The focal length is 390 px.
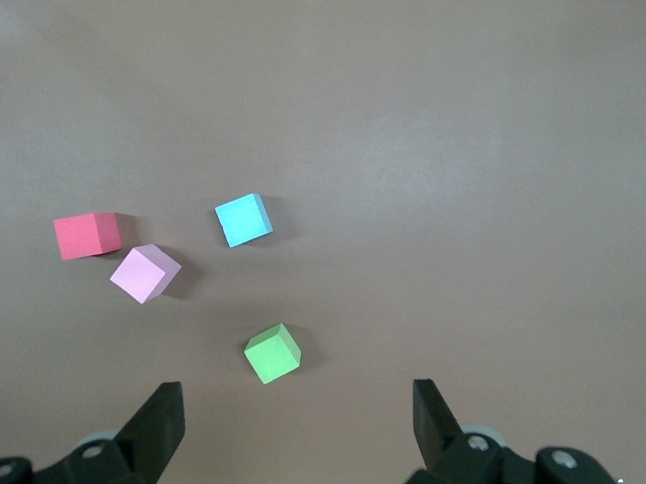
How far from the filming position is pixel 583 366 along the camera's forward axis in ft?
2.085

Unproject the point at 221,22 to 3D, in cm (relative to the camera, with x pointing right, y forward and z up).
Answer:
(-15.7, 58.6, 33.4)

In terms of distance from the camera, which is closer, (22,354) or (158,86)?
(158,86)

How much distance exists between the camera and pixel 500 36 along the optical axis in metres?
0.587

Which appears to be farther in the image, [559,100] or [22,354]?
[22,354]

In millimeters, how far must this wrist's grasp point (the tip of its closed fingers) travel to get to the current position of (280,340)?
420

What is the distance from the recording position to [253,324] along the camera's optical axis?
630mm

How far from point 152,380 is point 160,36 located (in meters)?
0.544

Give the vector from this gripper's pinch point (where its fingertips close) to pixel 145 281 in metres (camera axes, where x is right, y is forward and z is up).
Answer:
(-0.247, 0.395, 0.005)

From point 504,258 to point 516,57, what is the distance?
309mm

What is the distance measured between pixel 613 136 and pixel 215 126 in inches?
24.22

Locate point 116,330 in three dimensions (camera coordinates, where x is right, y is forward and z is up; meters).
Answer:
(-0.340, 0.631, -0.141)

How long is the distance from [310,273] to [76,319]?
389 millimetres

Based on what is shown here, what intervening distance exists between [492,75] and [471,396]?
0.514m

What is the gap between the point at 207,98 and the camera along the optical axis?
0.596 metres

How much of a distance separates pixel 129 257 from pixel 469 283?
1.696 ft

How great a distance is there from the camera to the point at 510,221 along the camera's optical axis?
0.613m

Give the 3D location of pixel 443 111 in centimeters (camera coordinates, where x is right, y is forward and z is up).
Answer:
(18.1, 59.7, 20.3)

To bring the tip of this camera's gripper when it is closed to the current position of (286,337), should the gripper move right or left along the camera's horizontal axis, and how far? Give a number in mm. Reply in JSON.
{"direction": "left", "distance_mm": 49}

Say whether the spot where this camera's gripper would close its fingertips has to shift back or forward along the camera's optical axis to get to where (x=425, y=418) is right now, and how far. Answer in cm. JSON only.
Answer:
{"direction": "back", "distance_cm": 3.2}

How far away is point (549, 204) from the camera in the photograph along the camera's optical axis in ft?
2.002

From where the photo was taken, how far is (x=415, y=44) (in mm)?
588

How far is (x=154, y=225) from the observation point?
0.615 m

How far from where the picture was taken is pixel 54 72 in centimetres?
59.3
